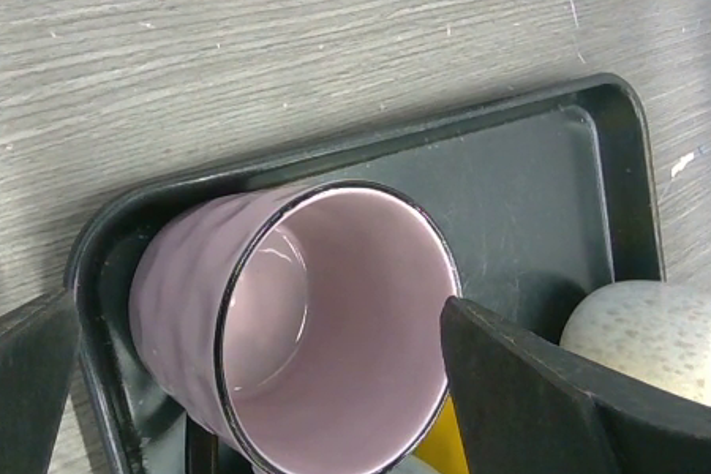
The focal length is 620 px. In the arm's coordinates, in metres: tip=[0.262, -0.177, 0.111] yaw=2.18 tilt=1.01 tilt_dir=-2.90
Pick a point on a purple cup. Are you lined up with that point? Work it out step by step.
Purple cup: at (299, 327)
Going straight down, the gripper lands at: (184, 293)
Gap right in the image ≈ 0.071 m
Gap up in the image ≈ -0.019 m
Image right, in the arm's axes = (cos(yaw), sin(yaw)) = (cos(2.18), sin(2.18)) = (-0.572, 0.820)
Image up, in the arm's axes = (-sin(yaw), cos(yaw)) = (-0.820, -0.572)
Move = gap right · image right + gap up · image up = 0.071 · (-0.572, 0.820) + (-0.019) · (-0.820, -0.572) = (-0.025, 0.069) m
New position = tip + move = (0.262, -0.177) + (-0.025, 0.069) = (0.237, -0.108) m
Length of the move = √((-0.025)² + 0.069²) = 0.073 m
Lined up (within 0.02 m)? 0.073 ≥ 0.02, so no
